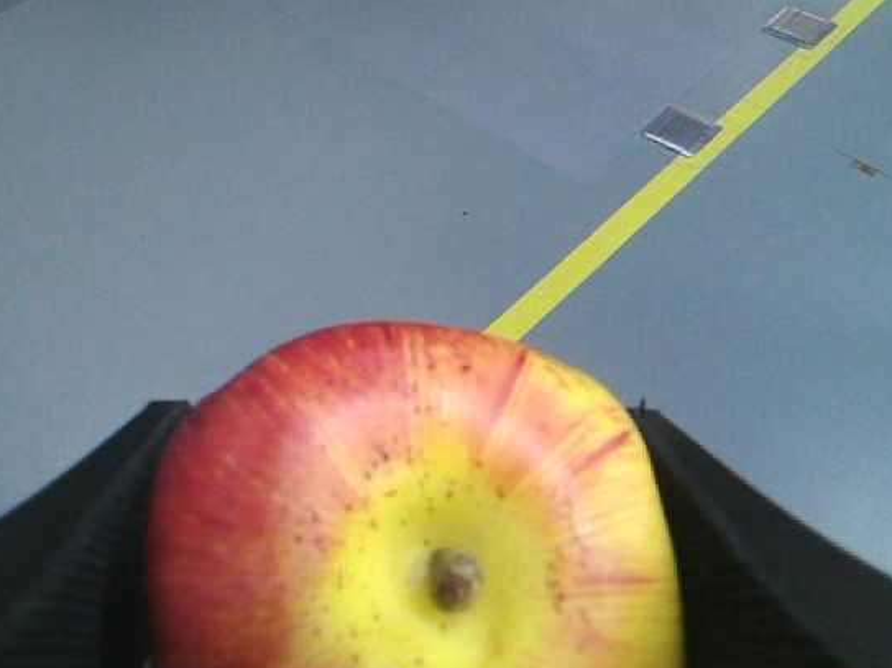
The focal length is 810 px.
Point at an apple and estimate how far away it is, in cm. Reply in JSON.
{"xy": [404, 501], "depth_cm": 9.4}
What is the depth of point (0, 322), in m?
1.452
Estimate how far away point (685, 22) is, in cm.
185.1
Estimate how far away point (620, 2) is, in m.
1.918
